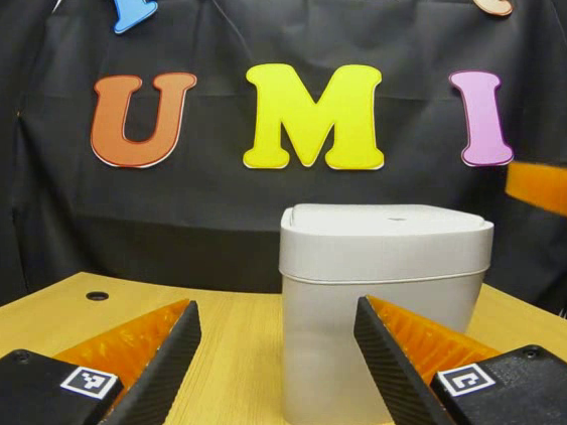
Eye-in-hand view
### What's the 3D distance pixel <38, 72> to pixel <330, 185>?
~91.9 cm

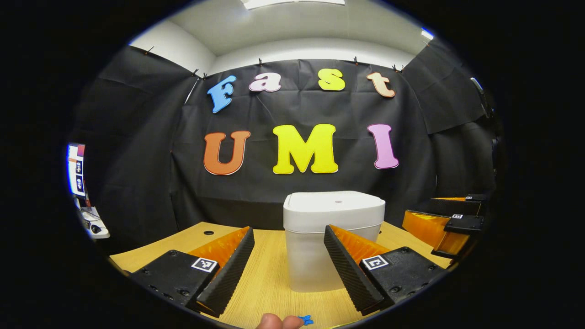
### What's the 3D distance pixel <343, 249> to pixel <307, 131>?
~71.4 cm

